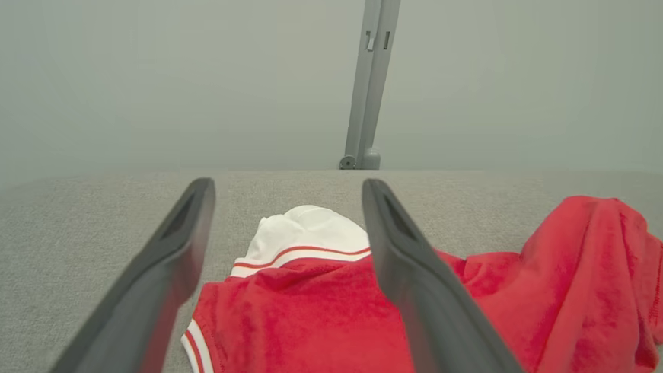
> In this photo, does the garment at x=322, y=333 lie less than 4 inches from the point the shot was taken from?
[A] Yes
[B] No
[B] No
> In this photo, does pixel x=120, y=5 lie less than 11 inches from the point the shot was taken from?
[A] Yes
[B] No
[B] No
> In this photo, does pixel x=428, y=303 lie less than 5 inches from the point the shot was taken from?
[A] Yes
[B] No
[A] Yes
